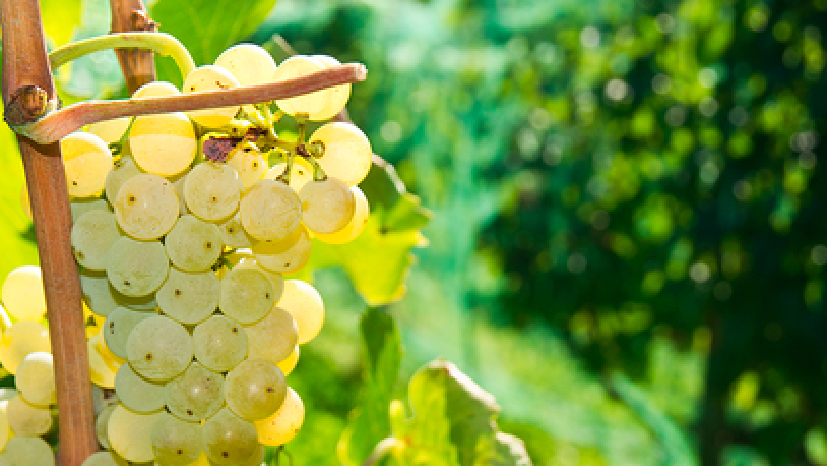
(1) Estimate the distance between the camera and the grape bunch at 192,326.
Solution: 354 mm.
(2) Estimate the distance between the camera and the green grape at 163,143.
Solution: 336 mm.
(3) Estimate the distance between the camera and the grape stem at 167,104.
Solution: 300 mm.
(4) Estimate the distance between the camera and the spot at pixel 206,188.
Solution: 336 mm.
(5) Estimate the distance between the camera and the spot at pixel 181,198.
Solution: 346 mm.
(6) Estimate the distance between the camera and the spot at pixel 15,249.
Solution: 464 mm.
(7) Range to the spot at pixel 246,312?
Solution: 345 mm.
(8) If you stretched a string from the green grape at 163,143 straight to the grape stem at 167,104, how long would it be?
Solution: 37 mm.
